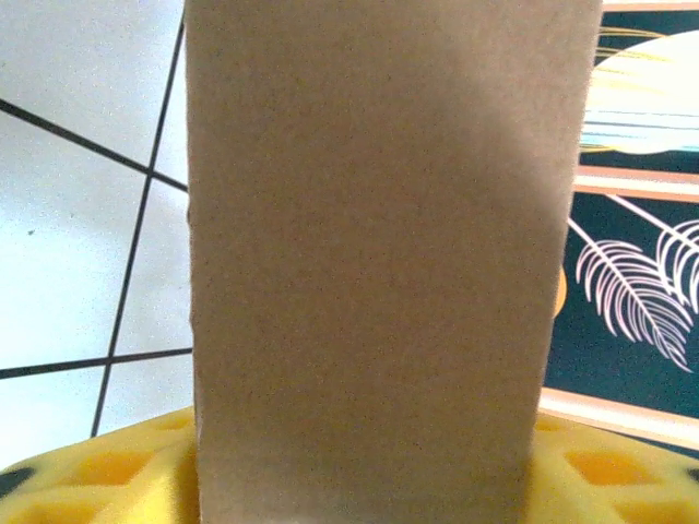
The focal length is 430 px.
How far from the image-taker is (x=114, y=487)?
6.0 centimetres

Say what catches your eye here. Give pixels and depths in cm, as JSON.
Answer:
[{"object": "plain brown panel", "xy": [371, 251], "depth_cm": 5.9}]

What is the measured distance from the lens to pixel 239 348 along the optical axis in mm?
60

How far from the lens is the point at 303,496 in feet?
0.217

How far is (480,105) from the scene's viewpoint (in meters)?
0.055

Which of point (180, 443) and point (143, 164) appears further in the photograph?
point (143, 164)

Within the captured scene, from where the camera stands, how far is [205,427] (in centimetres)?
6.3

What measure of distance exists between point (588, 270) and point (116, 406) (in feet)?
2.172

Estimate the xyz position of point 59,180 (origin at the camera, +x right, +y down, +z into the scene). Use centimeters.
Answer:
(-12.1, -3.5, 18.0)

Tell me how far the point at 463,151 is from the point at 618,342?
711 mm

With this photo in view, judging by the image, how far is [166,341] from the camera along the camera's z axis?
0.859ft

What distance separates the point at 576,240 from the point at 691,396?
0.264 metres

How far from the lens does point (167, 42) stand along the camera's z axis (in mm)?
225

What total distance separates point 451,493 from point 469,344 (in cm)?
2.5

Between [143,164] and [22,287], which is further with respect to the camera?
[143,164]

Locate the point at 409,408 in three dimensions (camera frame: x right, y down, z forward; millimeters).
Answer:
(9, 21, 63)

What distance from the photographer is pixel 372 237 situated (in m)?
0.058

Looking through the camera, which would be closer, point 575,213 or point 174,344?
point 174,344
